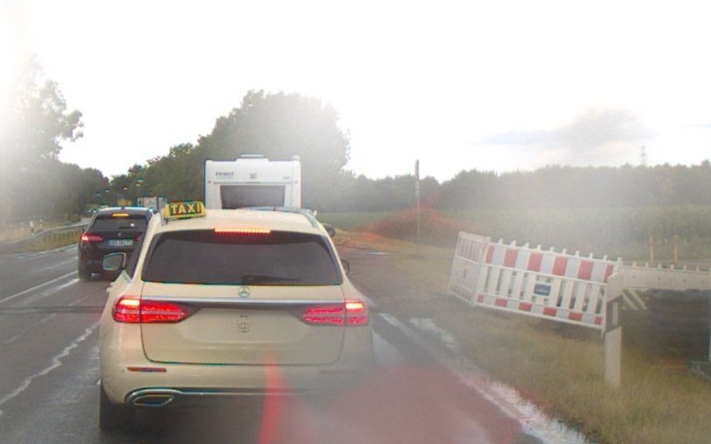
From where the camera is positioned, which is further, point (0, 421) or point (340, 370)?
point (0, 421)

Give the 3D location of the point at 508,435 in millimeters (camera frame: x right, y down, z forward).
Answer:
(1027, 1377, 9636)

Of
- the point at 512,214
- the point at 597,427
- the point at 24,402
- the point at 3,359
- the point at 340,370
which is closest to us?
the point at 340,370

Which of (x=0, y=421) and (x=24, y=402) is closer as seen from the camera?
(x=0, y=421)

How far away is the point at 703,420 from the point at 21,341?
8.84m

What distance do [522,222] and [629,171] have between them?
43.8m

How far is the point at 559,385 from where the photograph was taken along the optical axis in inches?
459

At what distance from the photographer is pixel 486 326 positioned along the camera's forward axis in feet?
56.4

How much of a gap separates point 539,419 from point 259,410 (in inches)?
102

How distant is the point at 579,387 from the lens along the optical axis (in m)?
11.3

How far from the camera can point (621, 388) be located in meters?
11.1

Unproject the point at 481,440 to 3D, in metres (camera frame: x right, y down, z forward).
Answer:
(0.82, 1.36, 9.32)

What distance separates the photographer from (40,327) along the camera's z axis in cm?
1776

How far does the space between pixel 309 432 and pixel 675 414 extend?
280cm

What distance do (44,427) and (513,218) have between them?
151ft

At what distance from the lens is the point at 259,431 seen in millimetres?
8575

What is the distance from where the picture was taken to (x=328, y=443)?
887 centimetres

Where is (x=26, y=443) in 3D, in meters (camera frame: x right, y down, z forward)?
(-2.13, 1.37, 9.01)

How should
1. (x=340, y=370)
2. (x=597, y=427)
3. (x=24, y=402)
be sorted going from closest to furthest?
(x=340, y=370), (x=597, y=427), (x=24, y=402)

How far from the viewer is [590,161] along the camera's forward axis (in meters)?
11.8

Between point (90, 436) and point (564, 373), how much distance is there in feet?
15.3

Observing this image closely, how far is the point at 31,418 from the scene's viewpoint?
1003 centimetres
